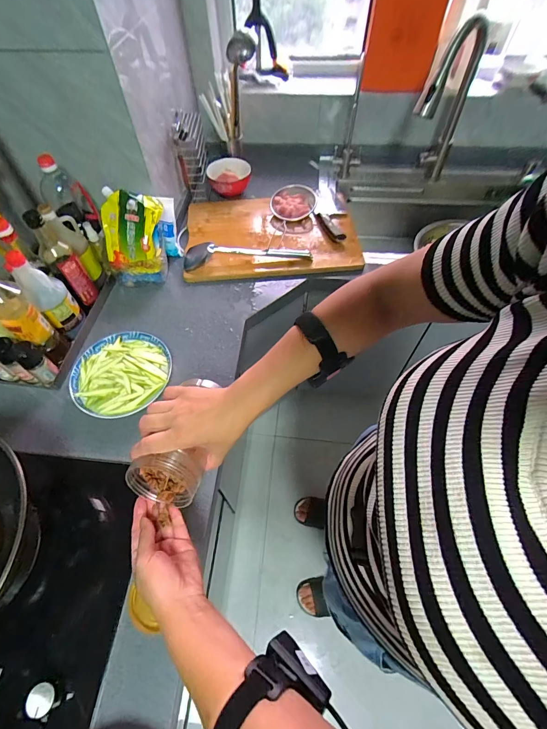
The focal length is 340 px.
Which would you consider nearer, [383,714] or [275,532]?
[383,714]

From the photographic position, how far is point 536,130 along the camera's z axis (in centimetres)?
113.0

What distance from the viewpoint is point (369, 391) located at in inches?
55.90

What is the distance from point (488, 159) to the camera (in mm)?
1162

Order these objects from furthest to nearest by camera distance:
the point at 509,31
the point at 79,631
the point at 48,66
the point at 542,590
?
the point at 509,31
the point at 48,66
the point at 79,631
the point at 542,590

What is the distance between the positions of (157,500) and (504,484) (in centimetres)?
40.7

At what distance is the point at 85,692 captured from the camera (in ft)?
1.507

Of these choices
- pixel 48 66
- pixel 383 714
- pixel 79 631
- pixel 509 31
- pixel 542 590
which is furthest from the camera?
pixel 509 31

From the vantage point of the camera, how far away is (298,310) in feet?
3.016

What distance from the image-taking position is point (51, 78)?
675 mm

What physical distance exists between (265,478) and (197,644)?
106.6cm

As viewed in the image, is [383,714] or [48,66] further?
[383,714]

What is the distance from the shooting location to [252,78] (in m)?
1.084

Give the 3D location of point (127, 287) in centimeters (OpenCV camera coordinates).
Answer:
(-37.9, -19.8, 86.7)

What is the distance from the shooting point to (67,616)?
0.505 m

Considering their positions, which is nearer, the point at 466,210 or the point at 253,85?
the point at 253,85

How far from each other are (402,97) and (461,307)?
1.177 m

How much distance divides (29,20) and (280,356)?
816 mm

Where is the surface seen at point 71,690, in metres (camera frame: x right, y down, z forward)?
(-0.286, 0.461, 0.457)

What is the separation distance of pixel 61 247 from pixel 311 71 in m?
1.024

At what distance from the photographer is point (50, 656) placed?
474 millimetres

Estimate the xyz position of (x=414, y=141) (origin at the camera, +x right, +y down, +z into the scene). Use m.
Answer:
(0.464, -0.742, 1.159)

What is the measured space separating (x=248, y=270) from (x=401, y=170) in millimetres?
676
